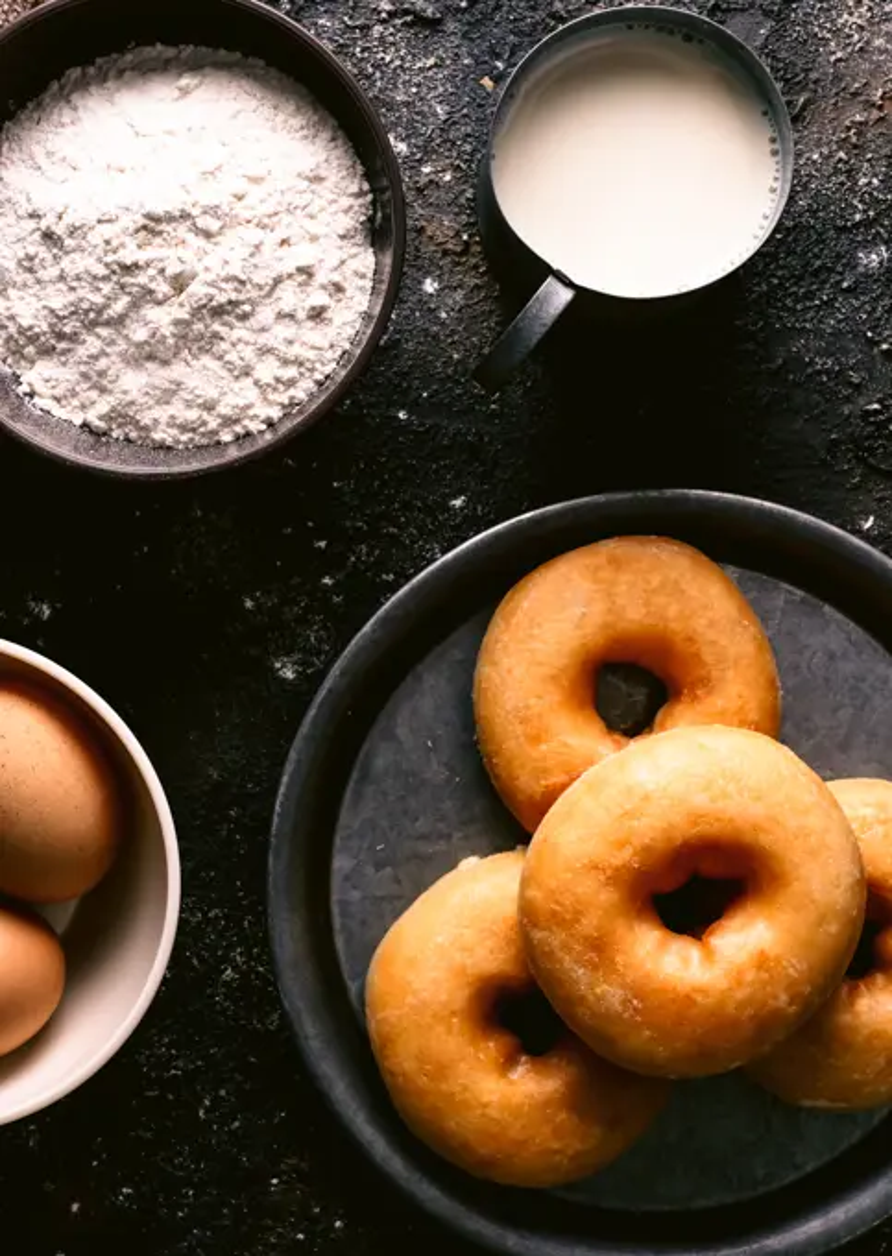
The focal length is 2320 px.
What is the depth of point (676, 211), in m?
0.562
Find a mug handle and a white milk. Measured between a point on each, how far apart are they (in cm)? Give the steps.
Mug handle: at (525, 331), depth ≈ 53.3 cm
White milk: at (638, 163), depth ≈ 56.4 cm
Difference in the image plane ≈ 5.3 cm
Depth difference = 56.4 - 53.3 = 3.1 cm
Distance = sqrt(difference in the image plane^2 + depth difference^2) = sqrt(5.3^2 + 3.1^2) = 6.1 cm
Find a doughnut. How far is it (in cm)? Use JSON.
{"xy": [710, 941], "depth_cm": 52.6}
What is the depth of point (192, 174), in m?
0.546
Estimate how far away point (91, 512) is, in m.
0.599
